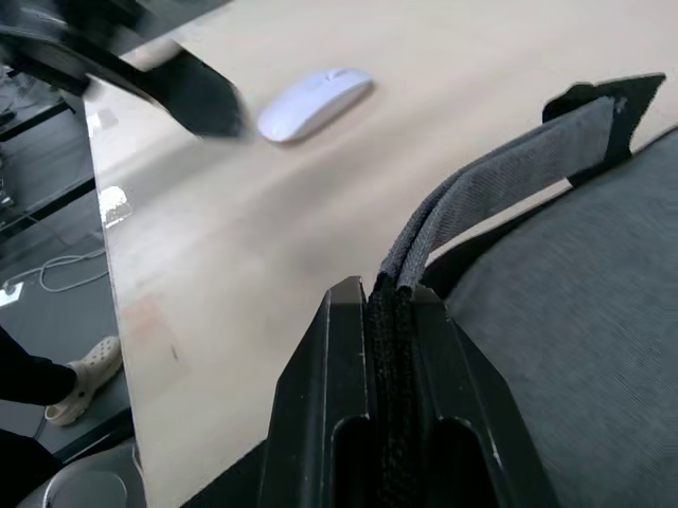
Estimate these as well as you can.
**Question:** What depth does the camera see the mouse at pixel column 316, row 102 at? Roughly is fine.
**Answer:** 35 centimeters.

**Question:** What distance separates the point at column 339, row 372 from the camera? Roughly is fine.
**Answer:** About 6 centimeters.

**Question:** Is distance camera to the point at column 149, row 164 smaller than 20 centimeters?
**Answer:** No

